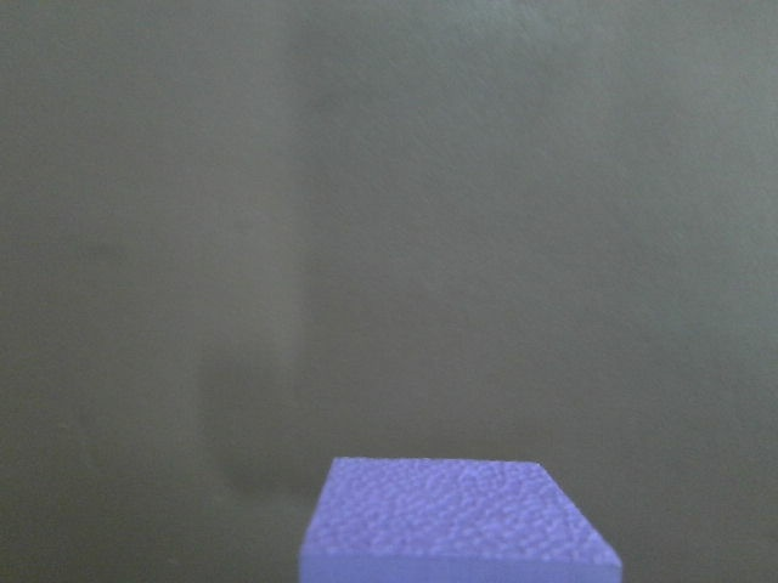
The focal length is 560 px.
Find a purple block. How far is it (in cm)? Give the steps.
Pixel: (395, 521)
Edges: (311, 520), (586, 520)
Size in pixels = 586 - 311 = 275 px
Physical size ≈ 6.2 cm
Distance = focal length × physical size / size in pixels = 560 × 6.2 / 275 = 12.6 cm
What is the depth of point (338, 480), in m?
0.14
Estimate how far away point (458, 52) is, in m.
0.18
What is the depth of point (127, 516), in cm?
17.8
